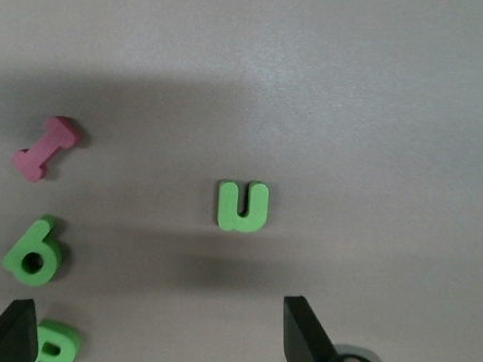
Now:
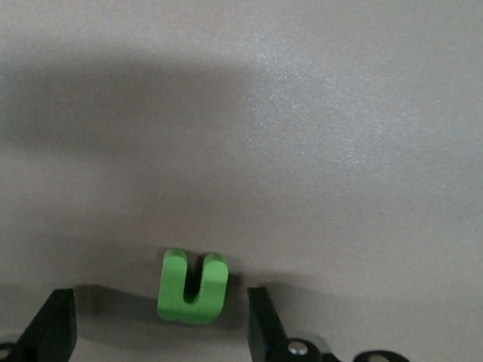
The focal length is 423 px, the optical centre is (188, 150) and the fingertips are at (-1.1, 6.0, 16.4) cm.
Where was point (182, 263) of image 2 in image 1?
[234, 188]
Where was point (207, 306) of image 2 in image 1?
[255, 218]
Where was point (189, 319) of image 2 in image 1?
[243, 228]
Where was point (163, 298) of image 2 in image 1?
[222, 214]
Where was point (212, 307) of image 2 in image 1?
[259, 218]
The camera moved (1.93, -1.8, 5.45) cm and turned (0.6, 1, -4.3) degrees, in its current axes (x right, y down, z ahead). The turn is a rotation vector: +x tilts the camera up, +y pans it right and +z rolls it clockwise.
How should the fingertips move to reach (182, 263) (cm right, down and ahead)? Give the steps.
Match in image 1: (234, 188)
Lens distortion: small
With the camera's turn undone = (234, 188) rotated by (-0.6, -1, 4.3) degrees = (223, 195)
Disparity in y = 195 - 263 = -68 px
Pixels from centre = 195 - 150 = 45 px
Depth = (focal length × move down - pixels from centre × move ahead) / disparity = (423 × (-1.8) - 45 × 5.45) / (-68) = (-761.4 - 245.25) / (-68) = -1006.65 / (-68) = 14.8 cm
Right of the camera = (x - centre x) × depth / focal length = (182 - 188) × 14.8 / 423 = -0.2 cm
Down from the camera = (y - centre y) × depth / focal length = (263 - 150) × 14.8 / 423 = 4.0 cm
From the fingertips = (right, down, depth) - fingertips = (-0.2, 4.0, 14.8) - (-1.1, 6.0, 16.4) = (0.9, -2.0, -1.6) cm
Would closing now pinch that exact spot? no
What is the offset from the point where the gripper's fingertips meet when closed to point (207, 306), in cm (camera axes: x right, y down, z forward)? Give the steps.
Match in image 1: (255, 218)
Lens distortion: small
With the camera's turn undone = (255, 218) rotated by (-0.6, -1, 4.3) degrees = (242, 227)
Disparity in y = 227 - 306 = -79 px
Pixels from centre = 227 - 150 = 77 px
Depth = (focal length × move down - pixels from centre × move ahead) / disparity = (423 × (-1.8) - 77 × 5.45) / (-79) = (-761.4 - 419.65) / (-79) = -1181.05 / (-79) = 14.9 cm
Right of the camera = (x - centre x) × depth / focal length = (207 - 188) × 14.9 / 423 = 0.7 cm
Down from the camera = (y - centre y) × depth / focal length = (306 - 150) × 14.9 / 423 = 5.5 cm
From the fingertips = (right, down, depth) - fingertips = (0.7, 5.5, 14.9) - (-1.1, 6.0, 16.4) = (1.8, -0.5, -1.5) cm
Would closing now pinch that exact spot? yes
